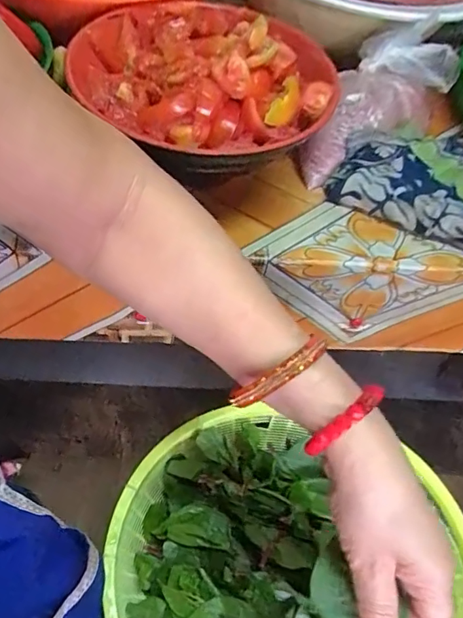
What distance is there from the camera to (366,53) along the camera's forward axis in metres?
0.470

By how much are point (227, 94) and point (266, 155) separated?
0.164 ft

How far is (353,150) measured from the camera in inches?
16.45

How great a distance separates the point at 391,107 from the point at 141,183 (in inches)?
9.90

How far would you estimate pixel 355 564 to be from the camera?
11.09 inches

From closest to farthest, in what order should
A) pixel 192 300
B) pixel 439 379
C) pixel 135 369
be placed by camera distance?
pixel 192 300 < pixel 135 369 < pixel 439 379

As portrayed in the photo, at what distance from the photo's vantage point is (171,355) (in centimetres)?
104.6

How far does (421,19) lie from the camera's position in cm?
46.1

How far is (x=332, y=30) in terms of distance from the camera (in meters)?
0.492

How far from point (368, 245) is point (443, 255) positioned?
2.48 inches

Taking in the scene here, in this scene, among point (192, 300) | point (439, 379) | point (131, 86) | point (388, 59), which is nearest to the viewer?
point (192, 300)

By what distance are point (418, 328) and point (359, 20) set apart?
0.275 metres

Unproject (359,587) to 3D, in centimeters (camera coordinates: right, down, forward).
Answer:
(7.5, 16.9, 28.2)

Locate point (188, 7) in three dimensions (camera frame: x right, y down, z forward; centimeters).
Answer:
(-4.1, -24.2, 42.9)

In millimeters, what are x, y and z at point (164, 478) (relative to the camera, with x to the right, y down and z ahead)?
(-66, 165, 440)

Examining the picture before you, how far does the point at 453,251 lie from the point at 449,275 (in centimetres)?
2.0

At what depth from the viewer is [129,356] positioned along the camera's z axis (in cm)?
107.3

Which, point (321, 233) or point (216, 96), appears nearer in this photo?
point (216, 96)

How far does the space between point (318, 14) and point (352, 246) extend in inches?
9.08

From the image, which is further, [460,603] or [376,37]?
[376,37]

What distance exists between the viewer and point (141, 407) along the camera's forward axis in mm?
977

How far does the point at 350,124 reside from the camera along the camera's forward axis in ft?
1.387

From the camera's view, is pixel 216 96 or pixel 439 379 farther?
pixel 439 379
